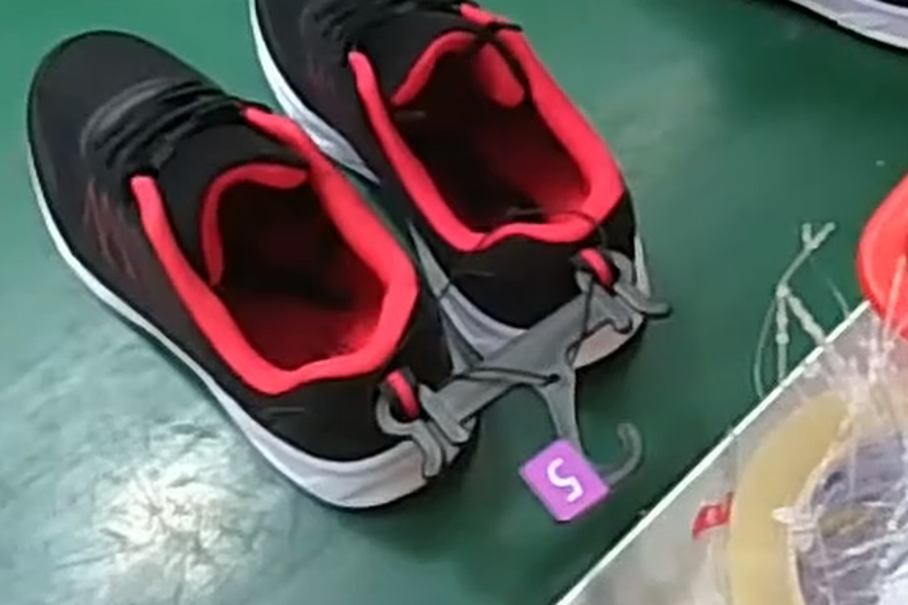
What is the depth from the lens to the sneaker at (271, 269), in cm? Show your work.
Edge pixels: (42, 56), (449, 462)
True size across the view ≈ 23.0 cm
Size in the image = √((449 − 42)² + (462 − 56)²) = 575 px
Focal length ≈ 1150 px
Distance from the camera = focal length × true size ÷ size in the image = 1150 × 23.0 ÷ 575 = 46.0 cm
